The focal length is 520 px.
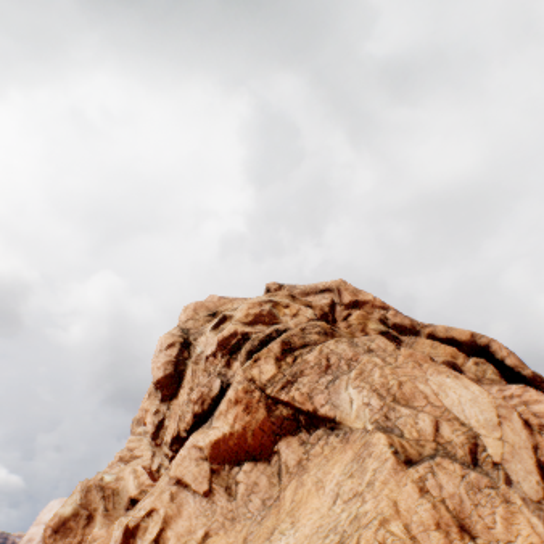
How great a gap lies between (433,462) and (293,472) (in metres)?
6.07

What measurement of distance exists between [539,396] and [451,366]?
4.92 metres

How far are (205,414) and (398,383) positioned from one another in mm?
9938

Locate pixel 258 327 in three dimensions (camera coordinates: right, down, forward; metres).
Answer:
(-0.86, 3.54, 29.10)

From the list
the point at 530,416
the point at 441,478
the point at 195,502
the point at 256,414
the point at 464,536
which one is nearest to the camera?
the point at 464,536

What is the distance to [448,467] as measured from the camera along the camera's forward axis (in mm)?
21357

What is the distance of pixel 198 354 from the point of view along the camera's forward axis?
28.2 meters

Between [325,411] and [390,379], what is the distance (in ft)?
13.0

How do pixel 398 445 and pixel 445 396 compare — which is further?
pixel 445 396

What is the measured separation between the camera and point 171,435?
86.8ft

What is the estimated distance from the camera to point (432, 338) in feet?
114

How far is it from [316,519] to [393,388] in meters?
8.19

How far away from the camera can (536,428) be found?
2633 cm

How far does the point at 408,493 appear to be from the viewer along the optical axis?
19.7m

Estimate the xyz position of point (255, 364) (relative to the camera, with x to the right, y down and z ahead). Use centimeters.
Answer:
(-93, 508, 2605)

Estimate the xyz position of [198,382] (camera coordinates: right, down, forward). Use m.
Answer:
(-4.06, 6.36, 27.44)

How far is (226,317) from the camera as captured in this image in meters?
29.5

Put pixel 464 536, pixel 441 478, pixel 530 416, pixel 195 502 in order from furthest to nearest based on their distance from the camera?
pixel 530 416, pixel 195 502, pixel 441 478, pixel 464 536

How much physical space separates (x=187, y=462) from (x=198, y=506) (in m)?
2.11

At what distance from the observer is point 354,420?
24.1 m

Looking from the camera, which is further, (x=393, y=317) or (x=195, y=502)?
(x=393, y=317)

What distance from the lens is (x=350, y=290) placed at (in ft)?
118

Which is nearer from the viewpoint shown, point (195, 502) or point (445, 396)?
point (195, 502)
